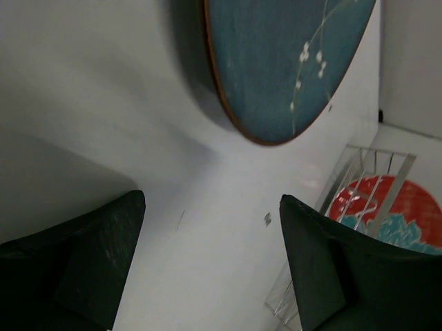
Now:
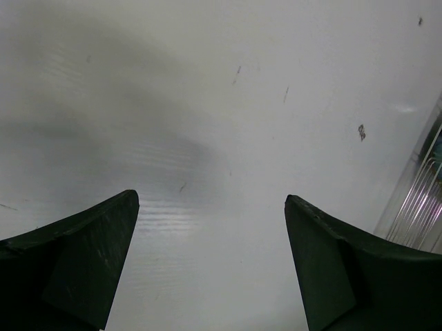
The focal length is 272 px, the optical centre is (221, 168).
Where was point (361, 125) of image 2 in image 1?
[268, 213]
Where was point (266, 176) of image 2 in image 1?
[148, 315]
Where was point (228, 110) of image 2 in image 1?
hidden
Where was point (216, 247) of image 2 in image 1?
out of view
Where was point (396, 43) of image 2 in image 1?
[308, 131]
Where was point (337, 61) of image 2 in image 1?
[248, 165]
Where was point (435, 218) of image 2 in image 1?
hidden
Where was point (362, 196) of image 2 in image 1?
[263, 271]
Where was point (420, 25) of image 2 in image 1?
[329, 110]
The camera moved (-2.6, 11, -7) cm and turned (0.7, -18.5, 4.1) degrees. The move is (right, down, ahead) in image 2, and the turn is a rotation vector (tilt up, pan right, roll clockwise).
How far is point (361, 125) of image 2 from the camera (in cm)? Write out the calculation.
In image 1: (268, 213)
Lens distortion: small
Without the rotation = (268, 213) rotated by (-0.7, 18.5, -4.1) degrees = (371, 215)
Shift in y = 215 - 125 = 90 px
Pixels from centre = 215 - 168 = 47 px
Depth = (focal length · move down - pixels from centre · move ahead) / shift = (272 · 11 - 47 · (-7)) / 90 = (2992 - (-329)) / 90 = 3321 / 90 = 36.9 cm
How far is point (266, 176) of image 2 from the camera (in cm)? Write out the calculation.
In image 1: (148, 315)
Lens distortion: small
Without the rotation = (148, 315) rotated by (-0.7, 18.5, -4.1) degrees = (248, 317)
Shift in y = 317 - 176 = 141 px
Pixels from centre = 317 - 168 = 149 px
Depth = (focal length · move down - pixels from centre · move ahead) / shift = (272 · 11 - 149 · (-7)) / 141 = (2992 - (-1043)) / 141 = 4035 / 141 = 28.6 cm
